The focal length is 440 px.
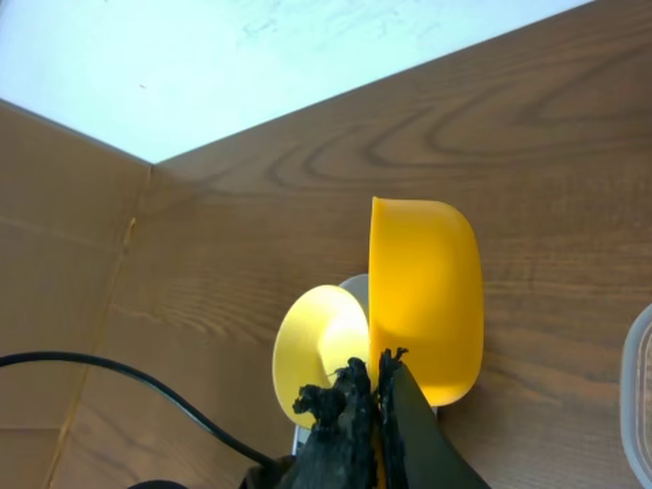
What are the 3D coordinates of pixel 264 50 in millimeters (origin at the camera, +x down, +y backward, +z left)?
(-239, -549, 75)

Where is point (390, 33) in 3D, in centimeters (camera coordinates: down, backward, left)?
(-22.9, -47.0, -7.1)

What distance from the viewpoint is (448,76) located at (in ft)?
1.543

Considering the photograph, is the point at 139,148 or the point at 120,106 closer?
the point at 120,106

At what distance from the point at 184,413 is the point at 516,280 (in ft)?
1.678

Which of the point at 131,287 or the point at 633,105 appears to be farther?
the point at 131,287

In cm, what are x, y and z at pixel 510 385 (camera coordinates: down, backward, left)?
(10.9, -33.0, -14.3)

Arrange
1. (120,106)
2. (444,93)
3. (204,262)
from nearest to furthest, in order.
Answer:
(444,93) < (204,262) < (120,106)

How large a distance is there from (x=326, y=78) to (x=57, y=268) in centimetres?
70.7

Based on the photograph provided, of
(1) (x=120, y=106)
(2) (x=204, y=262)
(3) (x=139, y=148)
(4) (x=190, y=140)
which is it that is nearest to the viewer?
(2) (x=204, y=262)

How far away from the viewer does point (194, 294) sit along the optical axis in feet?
2.412

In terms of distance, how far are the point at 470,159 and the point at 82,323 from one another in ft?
2.893

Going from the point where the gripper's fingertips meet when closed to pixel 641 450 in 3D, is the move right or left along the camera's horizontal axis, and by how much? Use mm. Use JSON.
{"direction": "right", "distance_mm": 151}

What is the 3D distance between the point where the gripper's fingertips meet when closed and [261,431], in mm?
469

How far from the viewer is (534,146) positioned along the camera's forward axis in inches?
14.70

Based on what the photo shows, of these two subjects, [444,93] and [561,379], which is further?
[444,93]

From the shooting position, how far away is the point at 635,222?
29.9 cm

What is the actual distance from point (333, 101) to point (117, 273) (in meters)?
0.667

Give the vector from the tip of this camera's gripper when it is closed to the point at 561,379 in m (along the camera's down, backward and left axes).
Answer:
(0.063, -0.210, -0.163)

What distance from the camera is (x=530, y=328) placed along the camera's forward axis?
331 mm

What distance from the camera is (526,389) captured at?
0.320 meters

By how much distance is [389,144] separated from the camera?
50.6cm

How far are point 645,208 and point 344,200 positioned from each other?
316 mm

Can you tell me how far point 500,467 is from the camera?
0.318 metres

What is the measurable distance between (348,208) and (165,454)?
451 millimetres

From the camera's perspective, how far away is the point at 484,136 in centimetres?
41.5

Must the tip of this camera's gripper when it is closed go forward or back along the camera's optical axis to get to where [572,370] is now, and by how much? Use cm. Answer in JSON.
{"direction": "forward", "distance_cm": 20.7}
